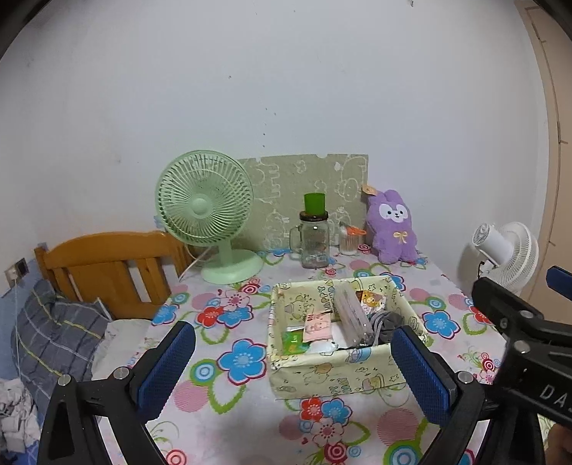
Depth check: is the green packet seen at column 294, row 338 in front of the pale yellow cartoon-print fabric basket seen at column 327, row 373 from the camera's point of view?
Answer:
No
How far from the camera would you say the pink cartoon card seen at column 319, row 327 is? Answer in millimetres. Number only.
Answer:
305
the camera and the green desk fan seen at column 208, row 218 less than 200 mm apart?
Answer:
No
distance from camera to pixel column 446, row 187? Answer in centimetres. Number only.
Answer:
66.8
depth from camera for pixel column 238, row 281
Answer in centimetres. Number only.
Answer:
56.1
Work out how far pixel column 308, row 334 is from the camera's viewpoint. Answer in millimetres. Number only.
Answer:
296
